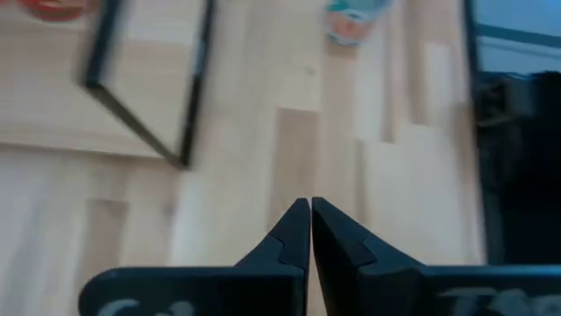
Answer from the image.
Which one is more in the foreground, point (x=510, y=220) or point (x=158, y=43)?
Point (x=158, y=43) sits closer.
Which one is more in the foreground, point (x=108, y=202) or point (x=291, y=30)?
Point (x=108, y=202) sits closer.
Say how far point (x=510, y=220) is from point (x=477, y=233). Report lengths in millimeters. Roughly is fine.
Around 44 millimeters, point to point.
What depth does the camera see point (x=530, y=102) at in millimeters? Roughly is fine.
I'd say 285 millimeters.
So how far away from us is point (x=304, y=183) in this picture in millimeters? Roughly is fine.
About 297 millimeters.
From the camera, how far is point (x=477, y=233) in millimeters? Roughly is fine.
304 millimeters from the camera.
